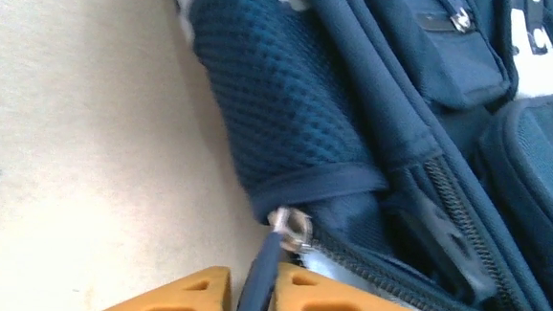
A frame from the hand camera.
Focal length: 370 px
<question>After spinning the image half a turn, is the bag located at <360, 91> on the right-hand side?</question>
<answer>No</answer>
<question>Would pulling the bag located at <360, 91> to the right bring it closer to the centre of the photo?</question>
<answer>No</answer>
